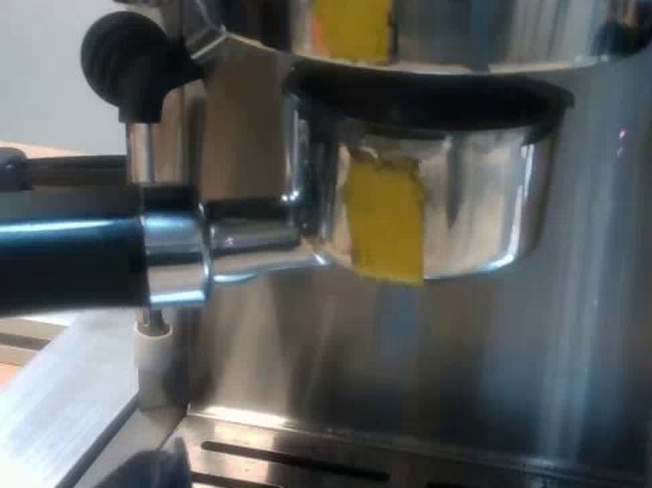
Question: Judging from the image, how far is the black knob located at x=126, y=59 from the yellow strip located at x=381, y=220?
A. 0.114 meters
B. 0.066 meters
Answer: A.

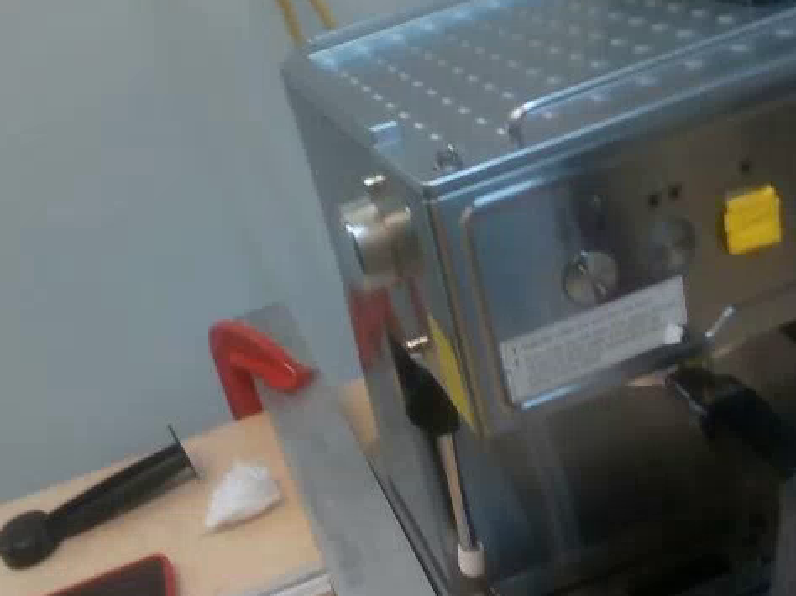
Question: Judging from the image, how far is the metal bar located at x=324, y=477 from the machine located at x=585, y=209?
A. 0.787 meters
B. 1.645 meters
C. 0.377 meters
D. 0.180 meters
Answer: C.

